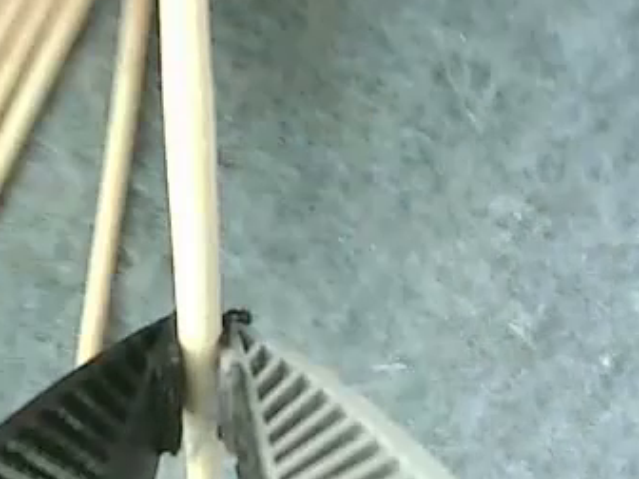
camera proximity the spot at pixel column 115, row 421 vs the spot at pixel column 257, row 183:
spot at pixel column 115, row 421
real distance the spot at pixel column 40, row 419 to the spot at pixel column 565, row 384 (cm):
15.1
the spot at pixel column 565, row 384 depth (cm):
22.1
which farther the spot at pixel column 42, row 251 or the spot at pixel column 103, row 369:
spot at pixel column 42, row 251
